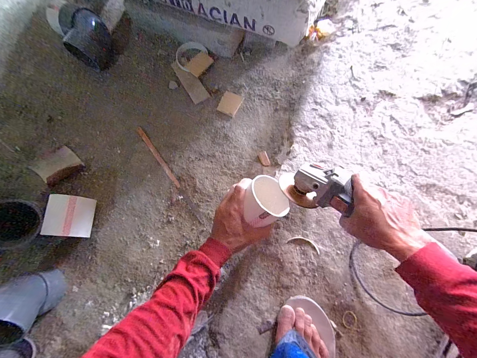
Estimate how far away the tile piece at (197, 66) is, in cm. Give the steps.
Opposite edges: (190, 73), (208, 55)
Physical size: about 7.0 cm
Size in pixels = sqrt((208 - 190)^2 + (73 - 55)^2) = 25 px
Focal length: about 220 px
Distance from the camera = focal length * physical size / size in pixels = 220 * 7.0 / 25 = 61.6 cm
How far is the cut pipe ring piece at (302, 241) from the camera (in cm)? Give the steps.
Opposite edges: (287, 240), (319, 251)
Physical size: about 7.4 cm
Size in pixels = sqrt((319 - 287)^2 + (251 - 240)^2) = 34 px
Distance from the camera = focal length * physical size / size in pixels = 220 * 7.4 / 34 = 47.9 cm
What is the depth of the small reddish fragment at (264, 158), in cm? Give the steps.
Opposite edges: (260, 151), (267, 166)
Physical size: about 4.1 cm
Size in pixels = sqrt((267 - 260)^2 + (166 - 151)^2) = 17 px
Distance from the camera = focal length * physical size / size in pixels = 220 * 4.1 / 17 = 53.1 cm
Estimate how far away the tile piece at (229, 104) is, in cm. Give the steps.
Opposite edges: (234, 93), (224, 114)
Physical size: about 6.1 cm
Size in pixels = sqrt((234 - 224)^2 + (114 - 93)^2) = 23 px
Distance from the camera = focal length * physical size / size in pixels = 220 * 6.1 / 23 = 58.3 cm
